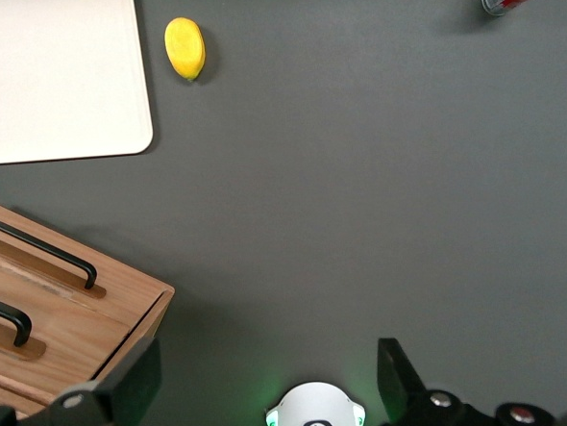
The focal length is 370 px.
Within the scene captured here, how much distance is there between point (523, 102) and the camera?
0.600 meters

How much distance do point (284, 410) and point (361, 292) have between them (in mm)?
255

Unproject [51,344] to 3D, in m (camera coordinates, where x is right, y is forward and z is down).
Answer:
(-0.255, 0.404, 0.145)

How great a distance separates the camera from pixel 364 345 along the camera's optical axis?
2.271ft

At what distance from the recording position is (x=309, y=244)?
25.49 inches

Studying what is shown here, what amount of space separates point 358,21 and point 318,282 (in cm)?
43.4

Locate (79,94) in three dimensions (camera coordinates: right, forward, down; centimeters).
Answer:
(-32.2, 58.5, -18.6)

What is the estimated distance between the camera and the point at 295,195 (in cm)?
62.8

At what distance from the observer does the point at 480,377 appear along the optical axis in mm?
711

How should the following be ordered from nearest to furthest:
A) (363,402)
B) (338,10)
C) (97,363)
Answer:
1. (97,363)
2. (338,10)
3. (363,402)

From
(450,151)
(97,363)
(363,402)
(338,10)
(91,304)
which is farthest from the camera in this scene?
(363,402)

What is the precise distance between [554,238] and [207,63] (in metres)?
0.671

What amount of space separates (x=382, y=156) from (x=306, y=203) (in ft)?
0.488

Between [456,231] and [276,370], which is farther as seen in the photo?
[276,370]

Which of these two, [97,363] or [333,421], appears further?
[333,421]

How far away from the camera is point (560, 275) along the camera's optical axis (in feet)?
2.187

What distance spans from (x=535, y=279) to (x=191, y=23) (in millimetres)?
729

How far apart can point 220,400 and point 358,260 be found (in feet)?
1.264

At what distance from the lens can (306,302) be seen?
2.203 feet

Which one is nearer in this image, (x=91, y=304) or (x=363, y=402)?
(x=91, y=304)

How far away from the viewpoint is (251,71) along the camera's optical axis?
1.918 ft

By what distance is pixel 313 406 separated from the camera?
2.109ft

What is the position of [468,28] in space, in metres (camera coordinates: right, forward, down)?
(0.290, 0.575, -0.290)
